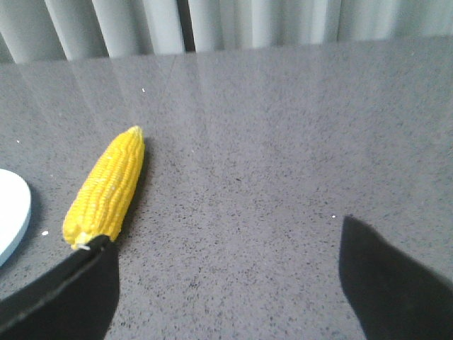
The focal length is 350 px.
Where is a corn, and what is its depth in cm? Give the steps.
Location: (96, 212)
Edges: (87, 177), (130, 200)
Span in the image = √((130 - 87)² + (200 - 177)²) = 49 px
Actual span ≈ 4.8 cm
Distance = focal length · actual span / span in the image = 350 · 4.8 / 49 = 34.3 cm
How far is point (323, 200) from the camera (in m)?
0.369
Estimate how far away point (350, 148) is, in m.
0.427
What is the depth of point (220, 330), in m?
0.278
